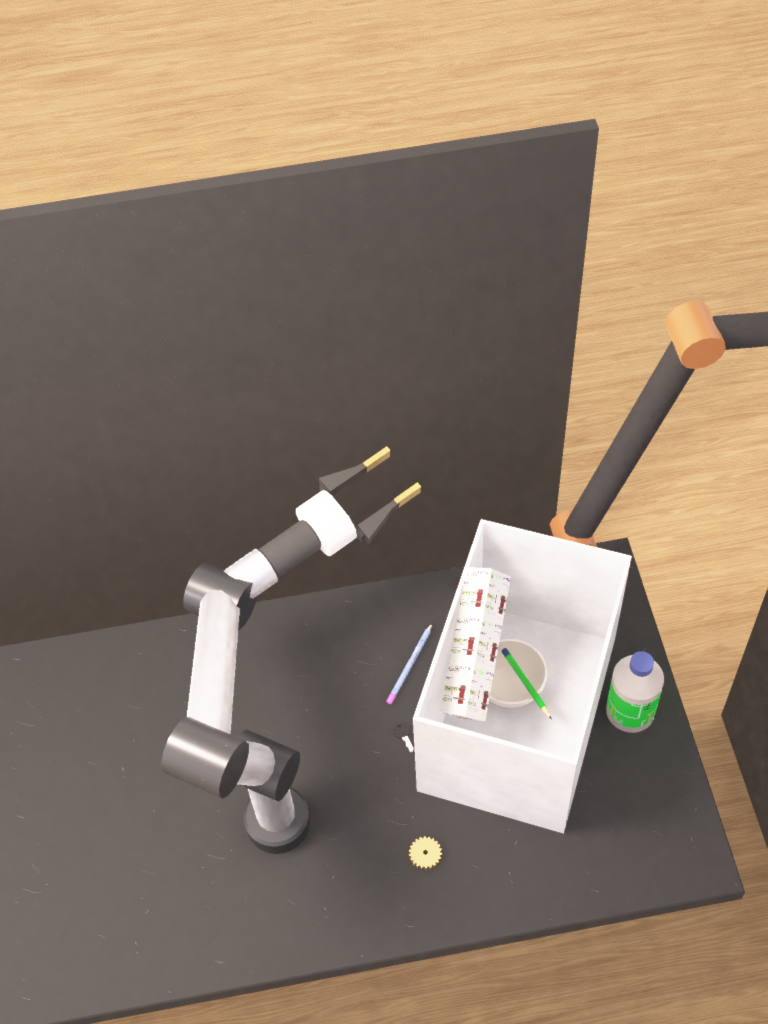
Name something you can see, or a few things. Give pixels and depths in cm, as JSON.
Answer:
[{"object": "pen", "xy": [409, 665], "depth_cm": 194.6}, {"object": "pencil", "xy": [525, 681], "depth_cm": 188.1}]

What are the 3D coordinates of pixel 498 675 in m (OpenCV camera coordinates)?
(0.159, 0.227, 1.932)

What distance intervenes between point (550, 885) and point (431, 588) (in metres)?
0.47

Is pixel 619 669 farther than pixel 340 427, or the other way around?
pixel 340 427

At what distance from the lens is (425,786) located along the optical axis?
1.83 m

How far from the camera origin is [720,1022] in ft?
7.77

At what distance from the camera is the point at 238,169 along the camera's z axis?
360.1 centimetres

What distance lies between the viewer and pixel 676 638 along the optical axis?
109.63 inches

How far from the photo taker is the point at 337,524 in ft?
5.73

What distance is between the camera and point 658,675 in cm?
180.7

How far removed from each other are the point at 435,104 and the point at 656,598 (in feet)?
5.22

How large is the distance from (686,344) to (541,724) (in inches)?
23.29

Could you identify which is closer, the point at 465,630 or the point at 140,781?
the point at 465,630

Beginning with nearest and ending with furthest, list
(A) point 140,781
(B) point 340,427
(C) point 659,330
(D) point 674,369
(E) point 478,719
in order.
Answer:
(D) point 674,369 < (E) point 478,719 < (A) point 140,781 < (B) point 340,427 < (C) point 659,330

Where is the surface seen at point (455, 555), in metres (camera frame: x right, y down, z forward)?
(0.139, 0.085, 2.702)

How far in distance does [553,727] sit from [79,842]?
649 millimetres

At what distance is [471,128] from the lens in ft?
11.98

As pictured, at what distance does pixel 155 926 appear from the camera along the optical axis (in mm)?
1762
